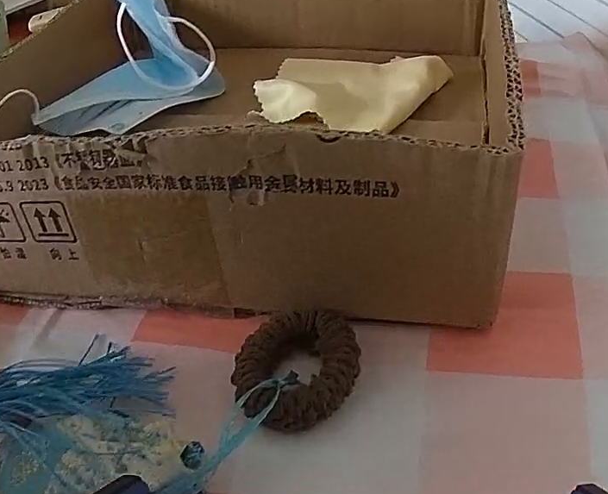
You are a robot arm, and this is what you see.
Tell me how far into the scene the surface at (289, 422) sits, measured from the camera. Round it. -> About 8 inches
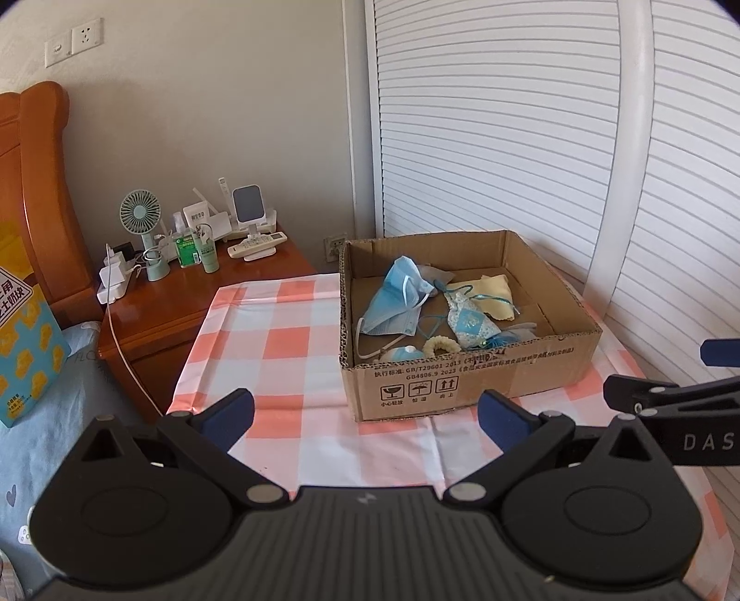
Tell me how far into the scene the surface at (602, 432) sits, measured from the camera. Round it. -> About 3 inches
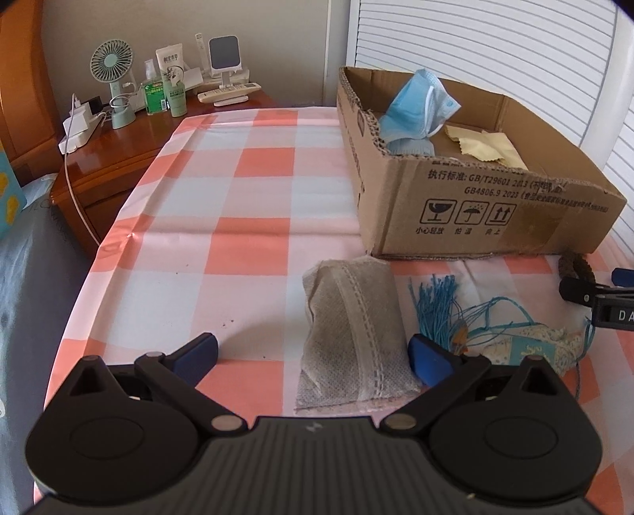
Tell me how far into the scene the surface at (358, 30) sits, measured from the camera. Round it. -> About 27 inches
